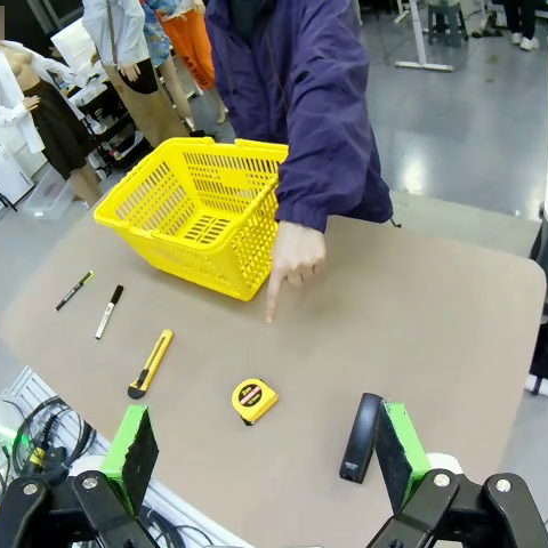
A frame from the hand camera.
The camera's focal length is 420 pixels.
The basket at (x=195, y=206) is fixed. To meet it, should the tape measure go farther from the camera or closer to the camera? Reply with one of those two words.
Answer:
farther
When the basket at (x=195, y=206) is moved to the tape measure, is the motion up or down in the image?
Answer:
down
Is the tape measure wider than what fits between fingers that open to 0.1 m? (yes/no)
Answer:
no
